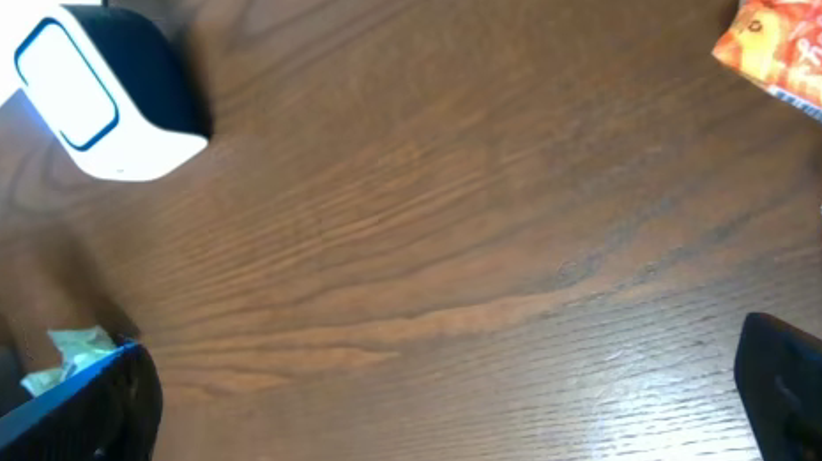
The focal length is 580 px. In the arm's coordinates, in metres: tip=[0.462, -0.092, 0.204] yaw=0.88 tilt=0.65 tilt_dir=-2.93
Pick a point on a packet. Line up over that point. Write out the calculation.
Packet: at (778, 45)
Where the gripper would land: (655, 224)
Gap right in the image ≈ 0.049 m
Gap up in the image ≈ 0.078 m
Image right, in the arm's axes = (cos(yaw), sin(yaw)) = (cos(0.88), sin(0.88)) = (0.637, 0.771)
Image up, in the arm's axes = (-sin(yaw), cos(yaw)) = (-0.771, 0.637)
Move = gap right × image right + gap up × image up = 0.049 × (0.637, 0.771) + 0.078 × (-0.771, 0.637) = (-0.029, 0.087) m
New position = tip + move = (0.462, -0.092) + (-0.029, 0.087) = (0.433, -0.005) m
Distance to move = √((-0.029)² + 0.087²) = 0.092 m
Lined up to begin with (within 0.02 m)? 0.092 ≥ 0.02, so no
